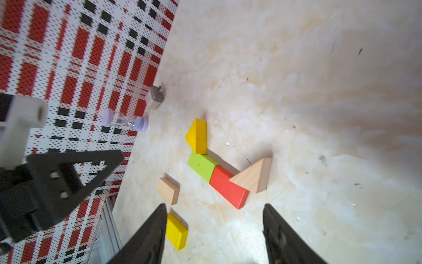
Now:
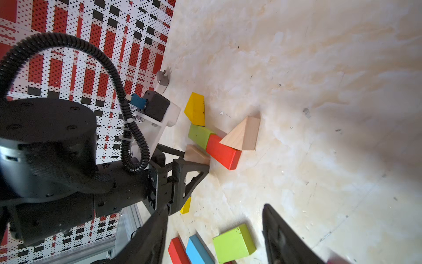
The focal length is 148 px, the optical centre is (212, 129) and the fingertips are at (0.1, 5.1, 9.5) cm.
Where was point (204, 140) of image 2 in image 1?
[208, 172]
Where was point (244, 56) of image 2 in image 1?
[254, 89]
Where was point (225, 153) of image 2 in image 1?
[234, 191]
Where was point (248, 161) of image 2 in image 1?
[258, 201]
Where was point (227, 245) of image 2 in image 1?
out of view
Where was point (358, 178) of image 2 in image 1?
[379, 237]
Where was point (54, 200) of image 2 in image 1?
out of view
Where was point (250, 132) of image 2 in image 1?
[264, 173]
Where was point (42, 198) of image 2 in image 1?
out of view
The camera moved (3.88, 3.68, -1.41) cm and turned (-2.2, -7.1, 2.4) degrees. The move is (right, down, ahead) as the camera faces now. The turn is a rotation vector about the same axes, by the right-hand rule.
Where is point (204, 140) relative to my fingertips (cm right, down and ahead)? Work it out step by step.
In image 1: (208, 172)
Lens distortion: small, but non-square pixels can throw off triangulation
Depth by eye ≈ 25.4 cm
Right of the camera ≈ -1.3 cm
Down from the camera ≈ 1.7 cm
Offset = (right, down, depth) - fingertips = (-1.3, 1.7, 25.4) - (0.1, 5.1, 9.5) = (-1.4, -3.4, 15.9) cm
If I closed now, would that point be between the fingertips? no
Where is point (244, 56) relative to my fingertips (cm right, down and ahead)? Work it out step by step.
In image 1: (254, 89)
Lens distortion: small
Without the rotation = (254, 89) rotated by (2.2, 7.1, -2.4) degrees = (273, 79)
Disparity in x = 273 - 244 = 29 px
Pixels from centre = 273 - 212 = 61 px
Depth = (focal length * move right - pixels from centre * move ahead) / disparity = (148 * 3.88 - 61 * (-1.41)) / 29 = (574.24 - (-86.01)) / 29 = 660.25 / 29 = 22.8 cm
Right of the camera ≈ 5.0 cm
Down from the camera ≈ -10.5 cm
Offset = (right, down, depth) - fingertips = (5.0, -10.5, 22.8) - (0.1, 5.1, 9.5) = (4.9, -15.6, 13.3) cm
If I closed now, would that point be between the fingertips? no
